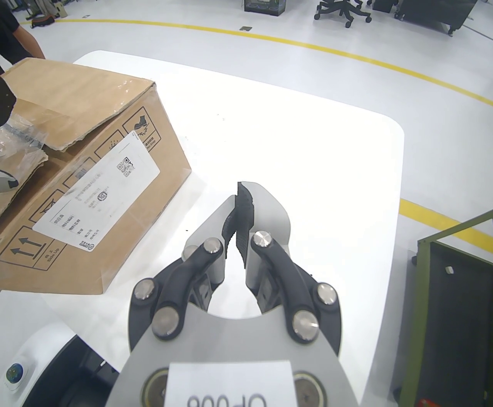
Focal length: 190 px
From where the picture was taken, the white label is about 18.7 cm away.
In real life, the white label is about 12.9 cm long.
